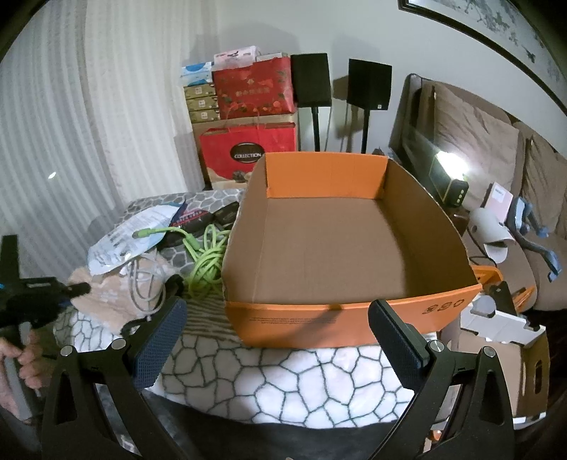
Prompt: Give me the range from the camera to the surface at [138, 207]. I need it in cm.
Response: Maybe 46.0 centimetres.

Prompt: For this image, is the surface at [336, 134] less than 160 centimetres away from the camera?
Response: Yes

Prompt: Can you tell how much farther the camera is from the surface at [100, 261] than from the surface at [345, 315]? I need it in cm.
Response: Something like 11.7 centimetres.

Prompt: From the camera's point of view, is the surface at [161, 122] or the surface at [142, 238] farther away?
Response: Looks like the surface at [161, 122].

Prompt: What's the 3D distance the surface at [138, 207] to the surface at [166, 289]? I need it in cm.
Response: 32.3 centimetres or so.

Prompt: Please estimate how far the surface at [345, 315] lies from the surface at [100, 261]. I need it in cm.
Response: The distance is about 36.0 centimetres.

